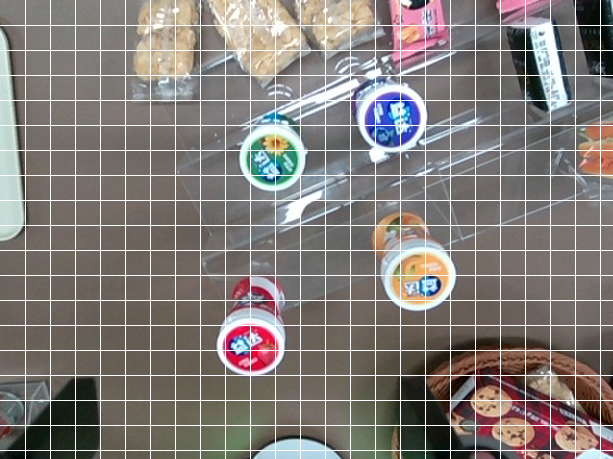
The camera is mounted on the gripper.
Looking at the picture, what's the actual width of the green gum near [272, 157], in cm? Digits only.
5.8
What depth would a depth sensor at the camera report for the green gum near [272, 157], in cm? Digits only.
42.7
